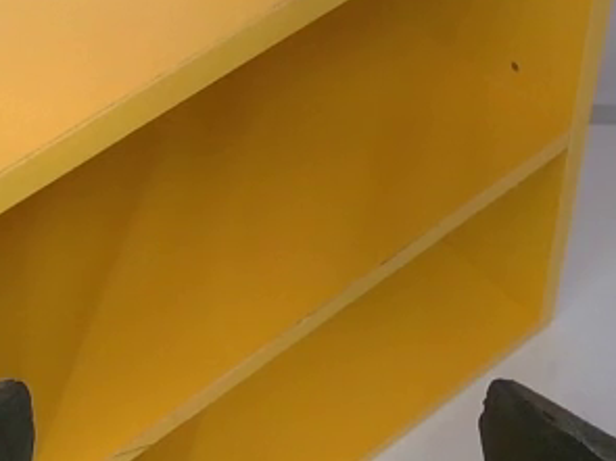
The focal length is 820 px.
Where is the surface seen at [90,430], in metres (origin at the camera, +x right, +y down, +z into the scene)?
(-0.095, 0.088, 0.347)

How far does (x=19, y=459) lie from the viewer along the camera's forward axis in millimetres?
135

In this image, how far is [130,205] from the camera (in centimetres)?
42.9

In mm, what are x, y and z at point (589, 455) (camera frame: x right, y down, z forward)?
(36, 29, 104)

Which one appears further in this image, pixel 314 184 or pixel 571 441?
pixel 314 184

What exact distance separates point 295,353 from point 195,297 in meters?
0.196

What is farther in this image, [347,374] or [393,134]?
[347,374]

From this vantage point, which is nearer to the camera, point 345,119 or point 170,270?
point 170,270

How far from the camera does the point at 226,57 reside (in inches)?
9.89

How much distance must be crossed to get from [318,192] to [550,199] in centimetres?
13.9

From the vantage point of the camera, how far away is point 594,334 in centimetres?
55.7

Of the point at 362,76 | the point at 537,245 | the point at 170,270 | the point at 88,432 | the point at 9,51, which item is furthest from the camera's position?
the point at 537,245

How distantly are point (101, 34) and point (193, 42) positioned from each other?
0.032 m

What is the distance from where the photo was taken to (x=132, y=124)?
243 mm

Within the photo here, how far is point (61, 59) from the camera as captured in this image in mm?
254

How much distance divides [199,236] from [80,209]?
0.073m

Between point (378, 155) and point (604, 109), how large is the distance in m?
0.338

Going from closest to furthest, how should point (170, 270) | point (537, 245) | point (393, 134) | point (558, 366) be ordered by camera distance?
point (170, 270), point (393, 134), point (537, 245), point (558, 366)

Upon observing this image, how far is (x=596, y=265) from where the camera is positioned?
591 mm

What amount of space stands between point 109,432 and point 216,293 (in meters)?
0.082

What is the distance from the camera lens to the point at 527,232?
509 millimetres

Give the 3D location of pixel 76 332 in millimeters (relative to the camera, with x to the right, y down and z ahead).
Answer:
(-111, 49, 381)

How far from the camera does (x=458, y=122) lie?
0.433 metres
